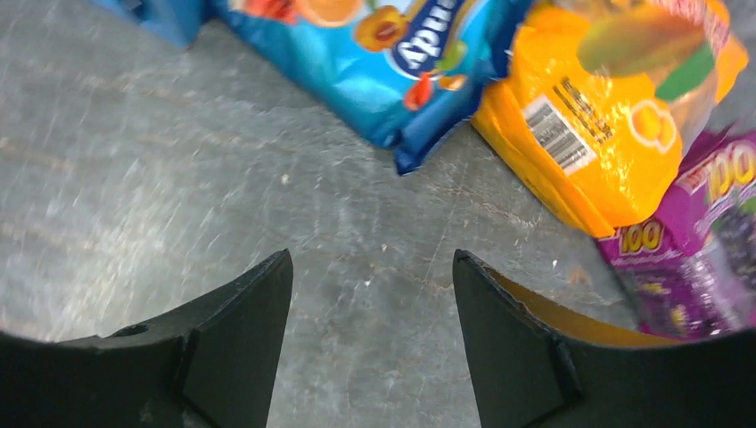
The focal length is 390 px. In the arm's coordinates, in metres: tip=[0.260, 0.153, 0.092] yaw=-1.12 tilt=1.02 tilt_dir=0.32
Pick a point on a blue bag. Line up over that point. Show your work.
Blue bag: at (398, 60)
Going straight down, the gripper lands at: (344, 259)
Offset right in the picture ~ 0.022 m
Offset up in the picture ~ 0.105 m
Picture right, in the arm's axes = (cos(yaw), sin(yaw)) = (cos(-1.12), sin(-1.12)) = (0.436, -0.900)
Picture up, in the arm's axes = (-sin(yaw), cos(yaw)) = (0.900, 0.436)
Move = offset right * picture right + offset up * picture up = 0.022 * (0.436, -0.900) + 0.105 * (0.900, 0.436) = (0.104, 0.026) m
New position = tip + move = (0.260, 0.153) + (0.104, 0.026) = (0.364, 0.179) m
Distance to move = sqrt(0.104**2 + 0.026**2) = 0.107 m
Already lined up (within 0.02 m)? 0.107 >= 0.02, so no
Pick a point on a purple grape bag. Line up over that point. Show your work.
Purple grape bag: at (681, 258)
Going straight down, the gripper lands at: (344, 259)
Offset right in the picture ~ 0.191 m
Offset up in the picture ~ 0.001 m
Picture right, in the arm's axes = (cos(yaw), sin(yaw)) = (cos(-1.12), sin(-1.12)) = (0.436, -0.900)
Picture up, in the arm's axes = (-sin(yaw), cos(yaw)) = (0.900, 0.436)
Move = offset right * picture right + offset up * picture up = 0.191 * (0.436, -0.900) + 0.001 * (0.900, 0.436) = (0.084, -0.171) m
New position = tip + move = (0.260, 0.153) + (0.084, -0.171) = (0.344, -0.018) m
Distance to move = sqrt(0.084**2 + (-0.171)**2) = 0.191 m
Already lined up (within 0.02 m)? 0.191 >= 0.02, so no
